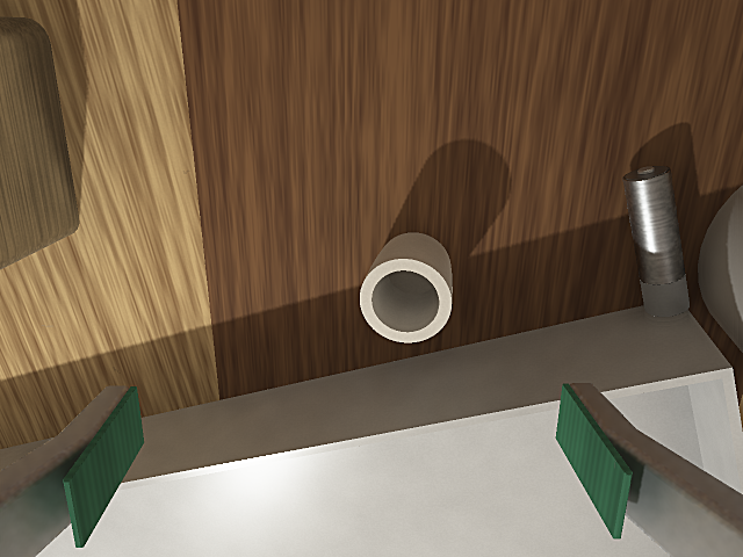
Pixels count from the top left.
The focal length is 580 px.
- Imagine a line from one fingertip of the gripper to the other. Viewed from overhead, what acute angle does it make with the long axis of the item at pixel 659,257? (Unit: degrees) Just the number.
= 72
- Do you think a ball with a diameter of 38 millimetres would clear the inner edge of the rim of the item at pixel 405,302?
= No
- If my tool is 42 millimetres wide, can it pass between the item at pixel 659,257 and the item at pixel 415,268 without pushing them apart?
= Yes
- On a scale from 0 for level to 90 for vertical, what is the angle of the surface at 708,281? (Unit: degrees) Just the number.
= 90
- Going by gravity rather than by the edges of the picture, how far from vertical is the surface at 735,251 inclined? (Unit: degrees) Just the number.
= 0
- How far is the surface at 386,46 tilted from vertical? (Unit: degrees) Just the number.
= 90
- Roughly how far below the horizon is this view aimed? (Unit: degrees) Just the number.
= 65
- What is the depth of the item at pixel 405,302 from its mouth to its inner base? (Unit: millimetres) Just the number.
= 29
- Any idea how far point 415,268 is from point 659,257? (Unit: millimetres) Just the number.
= 81
